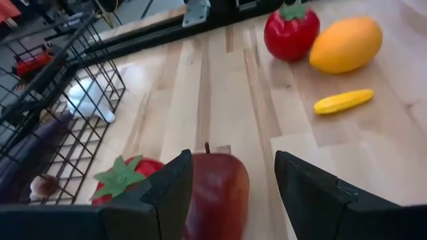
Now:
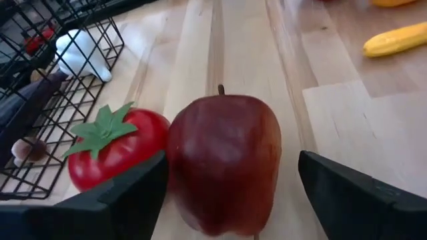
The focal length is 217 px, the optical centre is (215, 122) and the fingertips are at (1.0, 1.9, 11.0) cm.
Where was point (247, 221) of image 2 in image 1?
out of view
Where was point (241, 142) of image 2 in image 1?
[219, 190]
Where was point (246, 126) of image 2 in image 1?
[223, 178]
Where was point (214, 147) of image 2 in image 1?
[201, 194]
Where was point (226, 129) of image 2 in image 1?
[209, 181]
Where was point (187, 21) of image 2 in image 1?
[180, 69]
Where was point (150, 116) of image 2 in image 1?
[154, 166]
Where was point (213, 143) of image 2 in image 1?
[200, 191]
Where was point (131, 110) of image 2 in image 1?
[140, 160]
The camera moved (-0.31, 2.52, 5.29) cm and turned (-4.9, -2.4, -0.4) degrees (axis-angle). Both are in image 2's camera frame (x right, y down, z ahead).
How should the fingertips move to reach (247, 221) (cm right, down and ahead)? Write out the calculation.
In image 1: out of view, so can't triangulate
Depth ≈ 10.3 cm
Right of the camera = (x − centre x) × depth / focal length = (247 − 215) × 10.3 / 217 = 1.5 cm
Down from the camera = (y − centre y) × depth / focal length = (221 − 122) × 10.3 / 217 = 4.7 cm
From the fingertips = (right, down, depth) − fingertips = (1.5, 4.7, 10.3) − (1.0, 1.9, 11.0) = (0.5, 2.8, -0.7) cm
Between the fingers? no
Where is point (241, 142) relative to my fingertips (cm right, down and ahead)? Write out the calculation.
In image 1: (219, 190)
Lens distortion: small
Corrected for the turn = (219, 190) rotated by (4.9, 2.4, 0.4) degrees = (228, 170)
Shift in y = 170 − 142 = 28 px
Pixels from centre = 170 − 122 = 48 px
Depth = (focal length × move down − pixels from centre × move ahead) / shift = (217 × 2.52 − 48 × 5.29) / 28 = (546.84 − 253.92) / 28 = 292.92 / 28 = 10.5 cm
Right of the camera = (x − centre x) × depth / focal length = (241 − 215) × 10.5 / 217 = 1.3 cm
Down from the camera = (y − centre y) × depth / focal length = (142 − 122) × 10.5 / 217 = 1.0 cm
From the fingertips = (right, down, depth) − fingertips = (1.3, 1.0, 10.5) − (1.0, 1.9, 11.0) = (0.3, -0.9, -0.5) cm
Between the fingers? maybe
